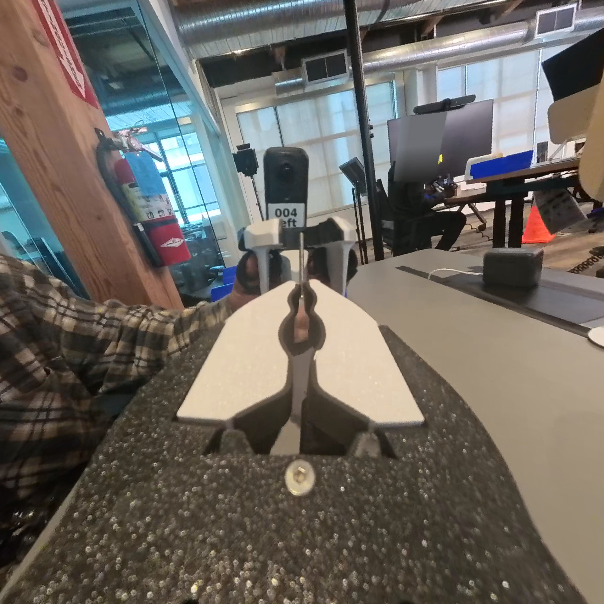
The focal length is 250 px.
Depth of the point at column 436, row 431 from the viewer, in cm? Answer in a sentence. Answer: From the viewpoint of this photo, the point at column 436, row 431 is 6cm away.
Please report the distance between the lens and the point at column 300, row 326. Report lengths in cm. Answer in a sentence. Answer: The point at column 300, row 326 is at a depth of 24cm.
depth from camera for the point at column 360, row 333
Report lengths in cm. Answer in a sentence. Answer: From the lens, the point at column 360, row 333 is about 9cm away.
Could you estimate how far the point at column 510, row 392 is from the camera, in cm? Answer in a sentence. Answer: The distance from the camera to the point at column 510, row 392 is 25cm.
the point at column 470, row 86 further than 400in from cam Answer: No
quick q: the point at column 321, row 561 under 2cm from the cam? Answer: No
